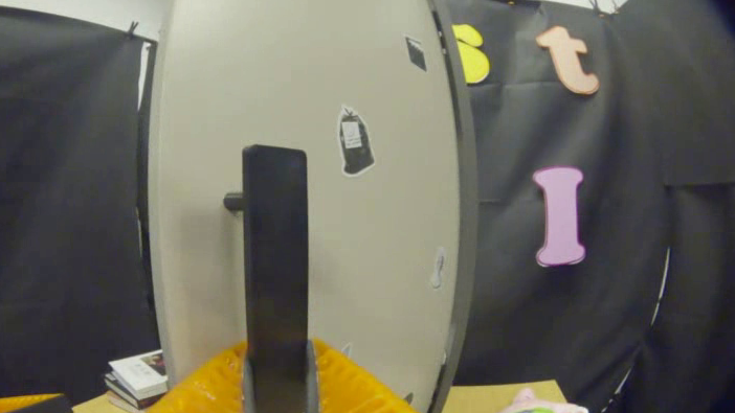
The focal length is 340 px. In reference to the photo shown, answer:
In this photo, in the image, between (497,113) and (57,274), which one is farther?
(497,113)

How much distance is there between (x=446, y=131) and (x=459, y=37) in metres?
0.720

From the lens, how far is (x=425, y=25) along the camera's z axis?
34.0 cm

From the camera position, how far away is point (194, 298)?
11.4cm

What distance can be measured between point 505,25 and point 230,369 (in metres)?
1.082

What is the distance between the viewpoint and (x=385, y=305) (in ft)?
0.775

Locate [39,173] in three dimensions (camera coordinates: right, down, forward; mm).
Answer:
(-681, -92, 450)

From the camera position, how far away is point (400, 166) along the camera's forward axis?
0.253 meters

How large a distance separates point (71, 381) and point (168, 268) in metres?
0.836

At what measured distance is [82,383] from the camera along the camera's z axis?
0.485 m

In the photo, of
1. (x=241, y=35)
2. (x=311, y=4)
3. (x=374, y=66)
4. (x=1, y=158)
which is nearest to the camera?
(x=241, y=35)

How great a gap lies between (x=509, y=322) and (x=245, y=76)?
0.896m

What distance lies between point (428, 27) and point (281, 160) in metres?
0.340

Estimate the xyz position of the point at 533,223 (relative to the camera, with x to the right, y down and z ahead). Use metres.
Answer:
(0.435, 0.044, 0.792)

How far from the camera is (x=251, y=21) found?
143mm

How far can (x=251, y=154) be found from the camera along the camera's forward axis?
4.32 inches

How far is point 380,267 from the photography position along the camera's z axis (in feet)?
0.750

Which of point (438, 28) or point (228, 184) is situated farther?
point (438, 28)

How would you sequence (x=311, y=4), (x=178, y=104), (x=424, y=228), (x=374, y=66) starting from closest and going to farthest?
(x=178, y=104) < (x=311, y=4) < (x=374, y=66) < (x=424, y=228)

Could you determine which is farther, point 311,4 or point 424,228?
point 424,228

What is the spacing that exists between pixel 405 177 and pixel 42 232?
74.1cm

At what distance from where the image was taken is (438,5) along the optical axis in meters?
0.367

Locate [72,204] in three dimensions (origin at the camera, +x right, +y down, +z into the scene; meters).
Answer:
(-0.653, -0.010, 0.537)
